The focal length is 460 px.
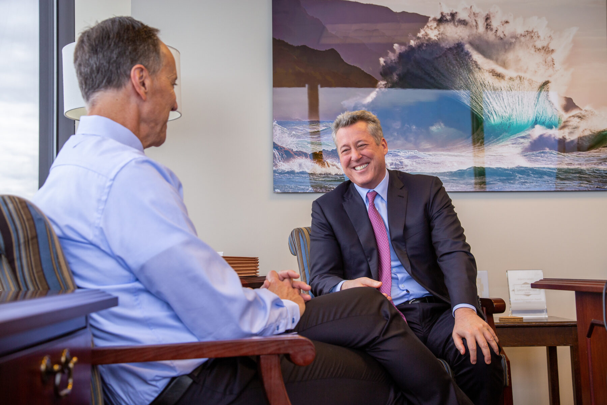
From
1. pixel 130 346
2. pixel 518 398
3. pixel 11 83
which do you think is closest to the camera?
pixel 130 346

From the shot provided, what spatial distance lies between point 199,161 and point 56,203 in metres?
2.05

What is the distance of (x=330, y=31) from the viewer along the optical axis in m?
3.14

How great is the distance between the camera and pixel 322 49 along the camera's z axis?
313cm

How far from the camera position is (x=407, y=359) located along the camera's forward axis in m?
1.34

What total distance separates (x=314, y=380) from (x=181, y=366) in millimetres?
352

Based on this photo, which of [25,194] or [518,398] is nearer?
[25,194]

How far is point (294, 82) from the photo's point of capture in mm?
3105

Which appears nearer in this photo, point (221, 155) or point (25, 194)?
point (25, 194)

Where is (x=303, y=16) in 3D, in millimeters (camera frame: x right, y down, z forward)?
(-1, -1255, 3129)

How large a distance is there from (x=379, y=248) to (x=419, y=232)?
0.65ft

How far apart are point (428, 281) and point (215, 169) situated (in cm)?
160

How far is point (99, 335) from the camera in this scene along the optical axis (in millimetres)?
1069

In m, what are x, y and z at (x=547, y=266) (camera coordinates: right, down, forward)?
(1.62, 0.42, 3.10)

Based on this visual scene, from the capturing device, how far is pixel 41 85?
2.60 meters

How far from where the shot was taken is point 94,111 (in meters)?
1.25

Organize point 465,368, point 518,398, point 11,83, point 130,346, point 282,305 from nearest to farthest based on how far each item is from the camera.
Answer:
point 130,346 < point 282,305 < point 465,368 < point 11,83 < point 518,398

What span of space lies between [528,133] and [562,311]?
47.4 inches

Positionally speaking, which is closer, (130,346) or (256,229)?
(130,346)

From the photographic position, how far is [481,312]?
1.91m

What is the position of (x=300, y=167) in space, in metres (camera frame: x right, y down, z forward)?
(-0.02, -0.23, 3.06)

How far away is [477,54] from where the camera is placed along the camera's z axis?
3.17m

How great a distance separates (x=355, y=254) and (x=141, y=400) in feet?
4.26
